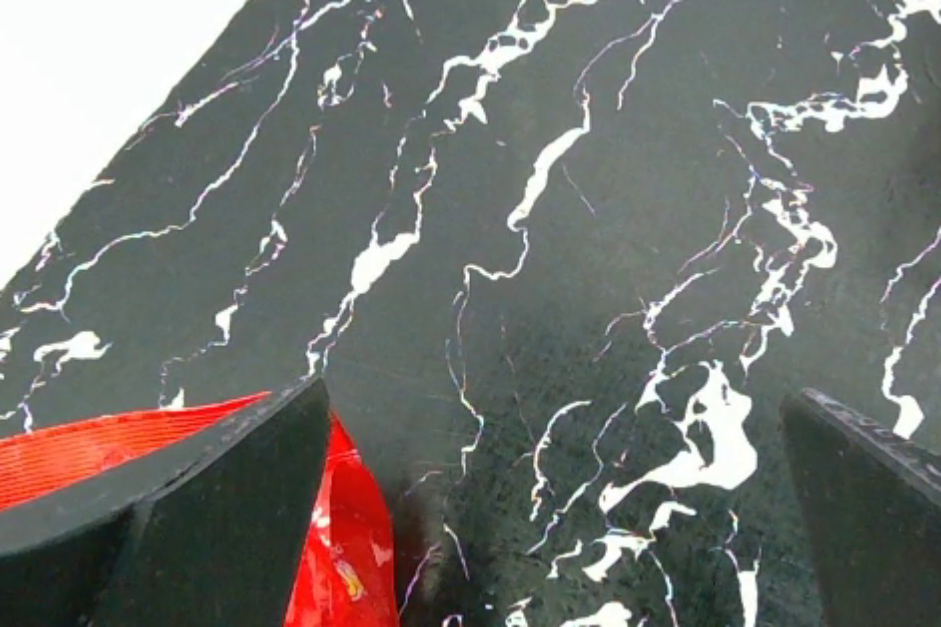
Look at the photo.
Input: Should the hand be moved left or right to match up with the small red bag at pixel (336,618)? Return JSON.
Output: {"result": "left"}
